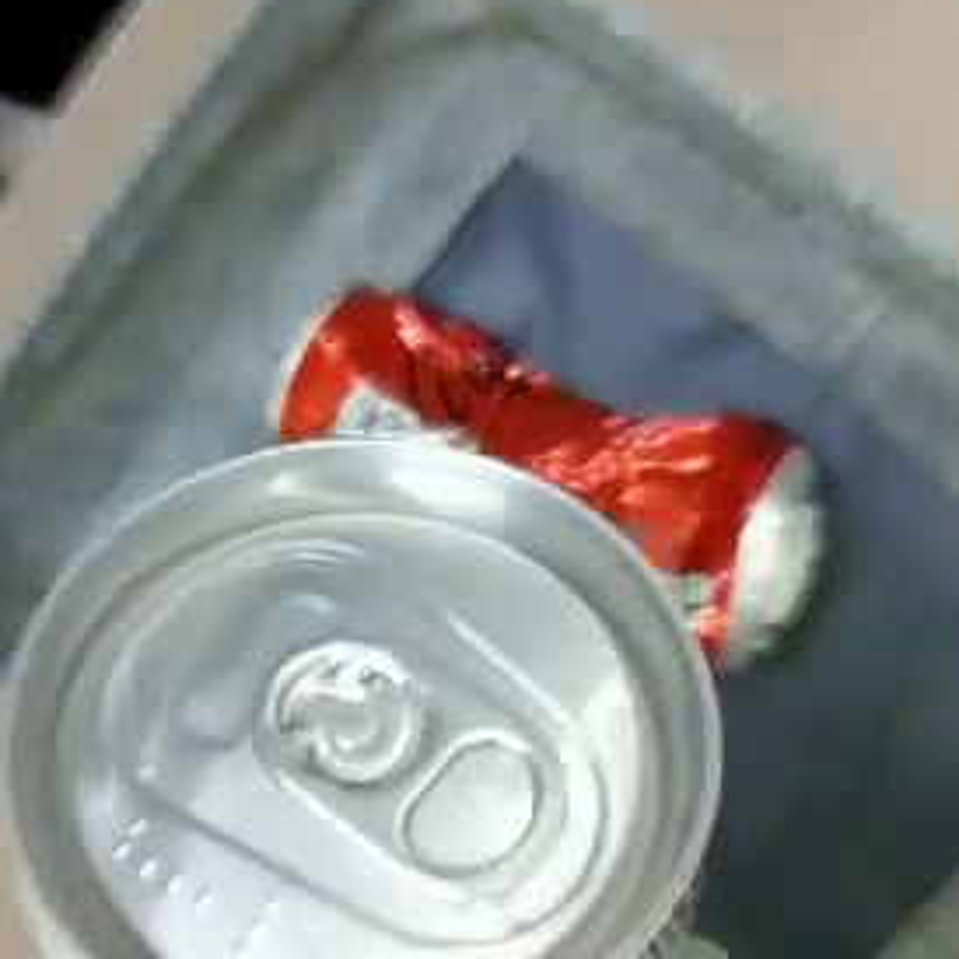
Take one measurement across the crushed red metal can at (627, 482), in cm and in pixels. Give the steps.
Physical span ≈ 12.8 cm
Opposite edges: (319, 325), (814, 578)
Span in the image = √((814 - 319)² + (578 - 325)²) = 556 px
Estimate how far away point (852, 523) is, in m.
0.279
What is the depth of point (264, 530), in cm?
10.3
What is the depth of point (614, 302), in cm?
31.0
